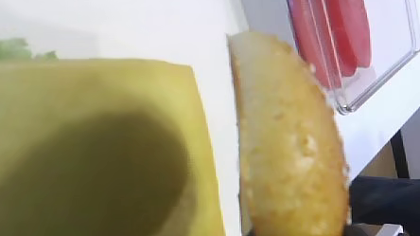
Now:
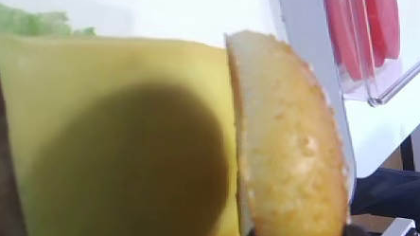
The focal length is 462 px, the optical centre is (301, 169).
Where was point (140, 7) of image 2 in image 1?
[105, 29]
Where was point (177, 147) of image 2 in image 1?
[140, 161]
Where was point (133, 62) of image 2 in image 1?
[92, 81]
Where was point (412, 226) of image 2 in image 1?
[400, 231]
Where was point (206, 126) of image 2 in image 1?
[170, 140]
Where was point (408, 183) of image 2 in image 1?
[399, 190]
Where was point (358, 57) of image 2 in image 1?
[326, 68]
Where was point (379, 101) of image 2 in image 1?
[349, 109]
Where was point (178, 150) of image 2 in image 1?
[141, 164]
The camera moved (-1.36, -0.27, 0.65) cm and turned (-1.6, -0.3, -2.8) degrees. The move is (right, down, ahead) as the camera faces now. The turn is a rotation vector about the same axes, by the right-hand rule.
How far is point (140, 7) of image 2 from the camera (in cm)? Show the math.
Match in image 1: (105, 29)
Lens distortion: small
Without the rotation = (105, 29) rotated by (1.6, 0.3, 2.8) degrees = (113, 6)
Parallax in x = 113 - 140 = -27 px
Pixels from centre = 113 - 301 = -188 px
Depth = (focal length × move right - pixels from centre × move ahead) / parallax = (462 × (-1.36) - (-188) × 0.65) / (-27) = (-628.32 - (-122.2)) / (-27) = -506.12 / (-27) = 18.7 cm
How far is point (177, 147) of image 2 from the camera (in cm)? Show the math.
Match in image 1: (140, 161)
Lens distortion: small
Without the rotation = (140, 161) rotated by (1.6, 0.3, 2.8) degrees = (143, 140)
Parallax in x = 143 - 177 = -34 px
Pixels from centre = 143 - 301 = -158 px
Depth = (focal length × move right - pixels from centre × move ahead) / parallax = (462 × (-1.36) - (-158) × 0.65) / (-34) = (-628.32 - (-102.7)) / (-34) = -525.62 / (-34) = 15.5 cm
